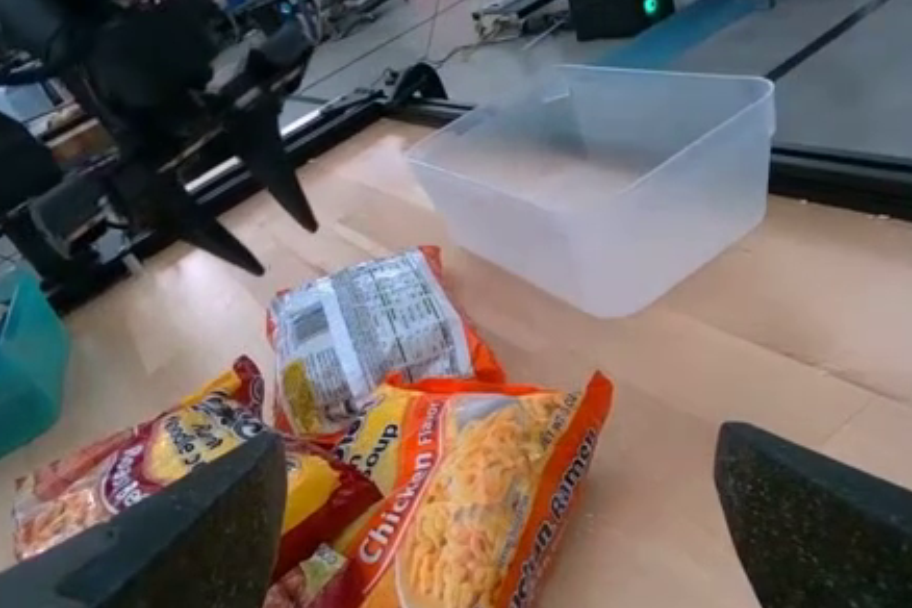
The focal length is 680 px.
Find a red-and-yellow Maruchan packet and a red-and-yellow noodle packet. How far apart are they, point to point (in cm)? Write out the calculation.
Red-and-yellow Maruchan packet: at (367, 323), depth ≈ 33.8 cm
Red-and-yellow noodle packet: at (98, 479), depth ≈ 26.5 cm
Difference in the image plane ≈ 11.8 cm
Depth difference = 33.8 - 26.5 = 7.3 cm
Total distance = √(difference in the image plane² + depth difference²) = √(11.8² + 7.3²) = 13.9 cm
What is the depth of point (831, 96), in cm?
220.1
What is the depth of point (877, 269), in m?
0.29
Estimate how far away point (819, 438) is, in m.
0.24
